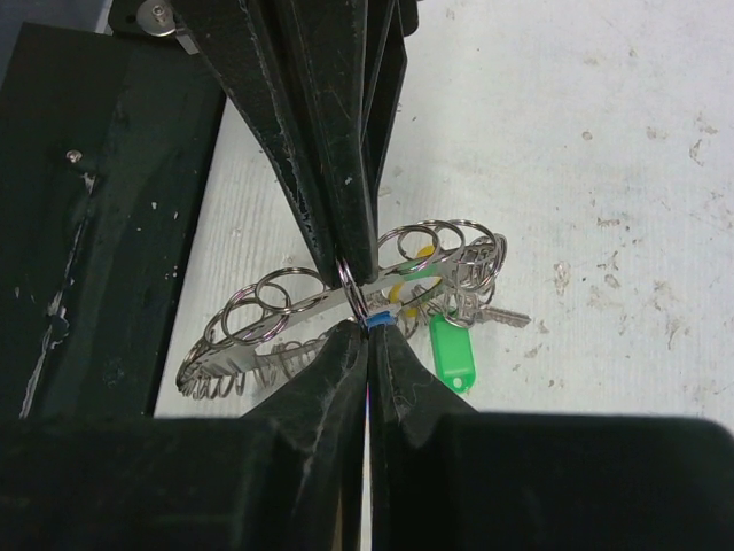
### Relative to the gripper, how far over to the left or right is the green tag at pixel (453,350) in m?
right 0.047m

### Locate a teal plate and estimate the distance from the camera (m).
This photo doesn't show any teal plate.

